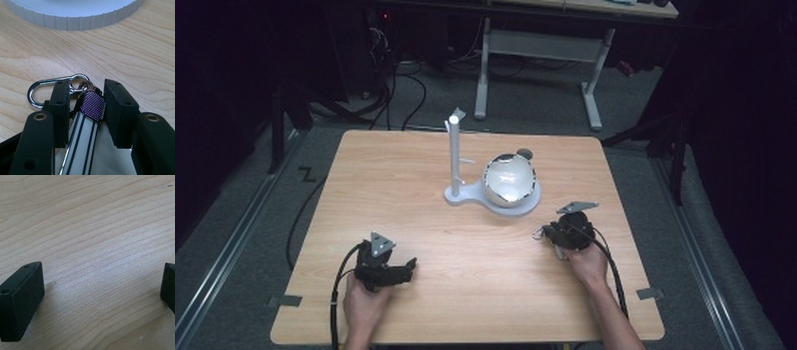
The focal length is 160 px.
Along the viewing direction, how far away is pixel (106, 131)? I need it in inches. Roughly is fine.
Approx. 4 inches.
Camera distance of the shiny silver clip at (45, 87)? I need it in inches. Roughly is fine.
Approx. 5 inches.
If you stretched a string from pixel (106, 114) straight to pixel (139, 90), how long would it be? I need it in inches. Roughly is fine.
Approx. 2 inches.
